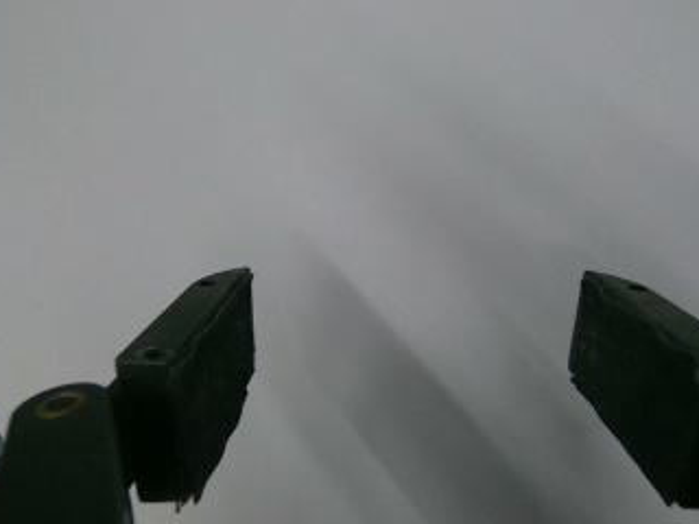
Input: What depth would a depth sensor at the camera report for the point at column 370, row 38? In inches, please.
Output: 6.3
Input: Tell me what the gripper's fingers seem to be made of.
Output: They look like dark plastic or rubber, though the exact material is hard to tell.
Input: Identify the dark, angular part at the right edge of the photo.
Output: It appears to be one of the gripper's fingers.
Input: I want the one farther from the camera, the point at column 538, row 295 or the point at column 420, row 66.
Output: point at column 420, row 66
Input: Work out how far the spot seen at column 396, row 143 is from the point at column 195, row 105. In inches, please.
Output: 2.9
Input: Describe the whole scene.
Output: A plain, pale grey or white surface fills the view, with soft diagonal shadows across it. Dark gripper fingers reach in from the lower left and the right, and nothing is held between them.
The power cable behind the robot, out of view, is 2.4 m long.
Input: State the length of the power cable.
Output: 2.4 m
